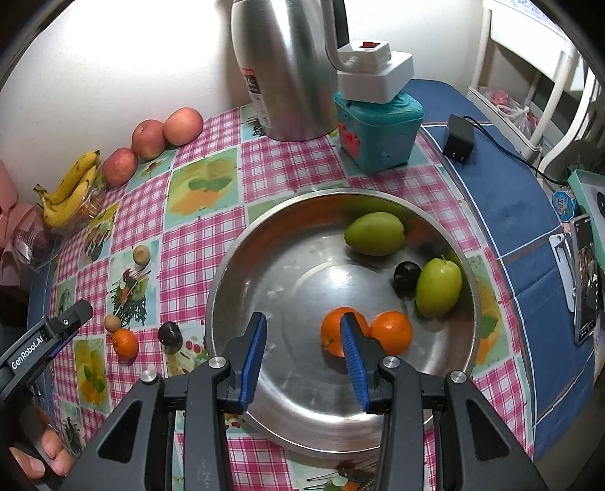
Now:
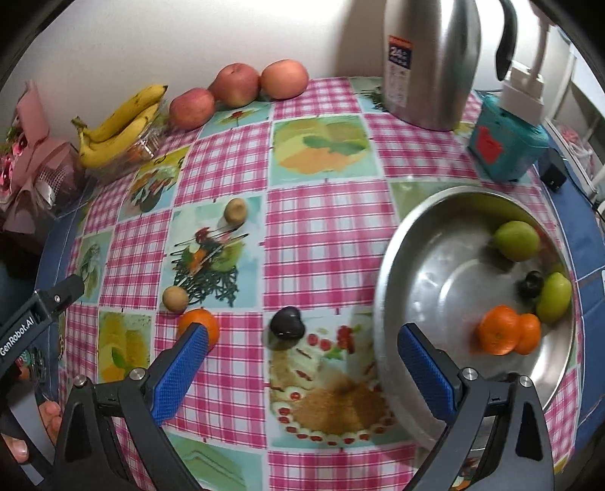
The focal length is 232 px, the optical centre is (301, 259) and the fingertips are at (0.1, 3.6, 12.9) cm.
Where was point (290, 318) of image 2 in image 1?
[169, 330]
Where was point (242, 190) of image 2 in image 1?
[148, 236]
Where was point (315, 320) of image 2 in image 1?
[189, 330]
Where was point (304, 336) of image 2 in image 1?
[183, 342]
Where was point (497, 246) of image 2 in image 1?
[350, 243]
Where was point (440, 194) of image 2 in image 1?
[274, 209]
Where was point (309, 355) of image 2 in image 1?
[188, 357]
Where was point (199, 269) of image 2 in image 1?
[126, 300]
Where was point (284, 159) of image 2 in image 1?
[173, 205]
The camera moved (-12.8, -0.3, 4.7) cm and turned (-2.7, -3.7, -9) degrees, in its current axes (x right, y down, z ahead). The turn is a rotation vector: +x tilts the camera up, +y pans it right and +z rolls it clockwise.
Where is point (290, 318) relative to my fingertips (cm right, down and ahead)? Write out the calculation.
In image 1: (169, 330)
Lens distortion: too large to triangulate
Depth ≈ 17.1 cm
Right of the camera = (x − centre x) × depth / focal length = (290 − 301) × 17.1 / 232 = -0.8 cm
Down from the camera = (y − centre y) × depth / focal length = (318 − 259) × 17.1 / 232 = 4.3 cm
Offset = (right, down, depth) − fingertips = (-0.8, 4.3, 17.1) − (0.1, 3.6, 12.9) = (-0.9, 0.7, 4.2) cm
Between the fingers? no
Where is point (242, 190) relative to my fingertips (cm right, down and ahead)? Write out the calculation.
In image 1: (148, 236)
Lens distortion: too large to triangulate
Depth ≈ 24.7 cm
Right of the camera ≈ -6.7 cm
Down from the camera ≈ -7.9 cm
Offset = (right, down, depth) − fingertips = (-6.7, -7.9, 24.7) − (0.1, 3.6, 12.9) = (-6.8, -11.5, 11.8) cm
Between the fingers? no
